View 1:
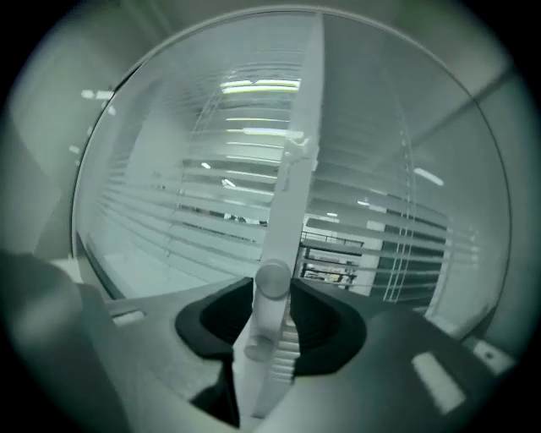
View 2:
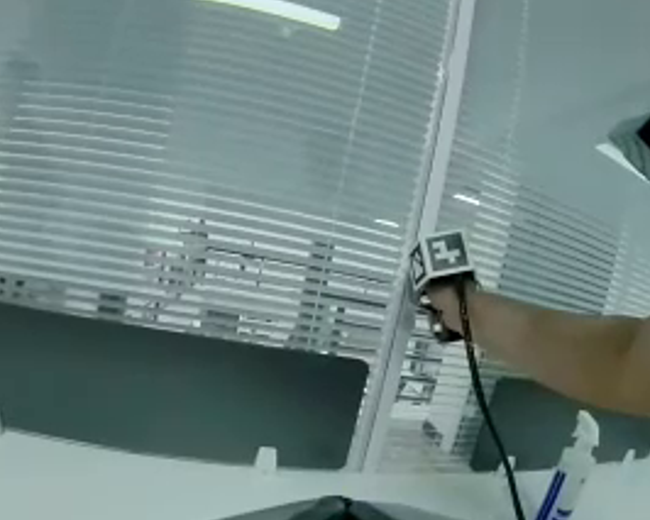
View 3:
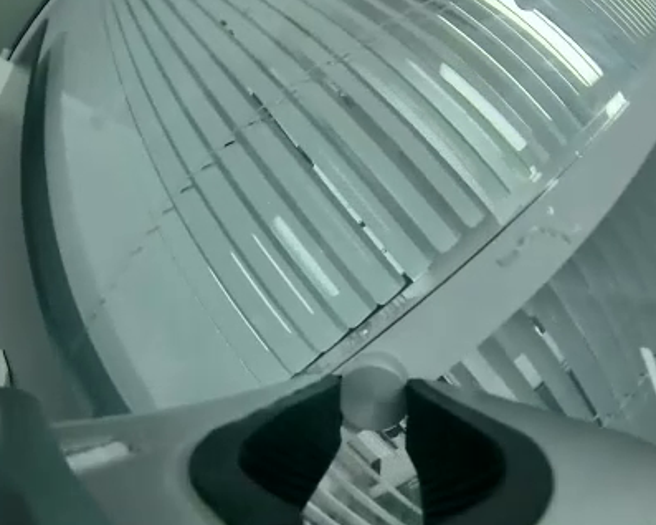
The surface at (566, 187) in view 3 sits 8.8 cm from the camera.
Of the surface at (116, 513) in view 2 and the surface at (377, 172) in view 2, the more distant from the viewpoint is the surface at (377, 172) in view 2.
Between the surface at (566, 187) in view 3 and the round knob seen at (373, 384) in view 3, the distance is 13.7 cm.
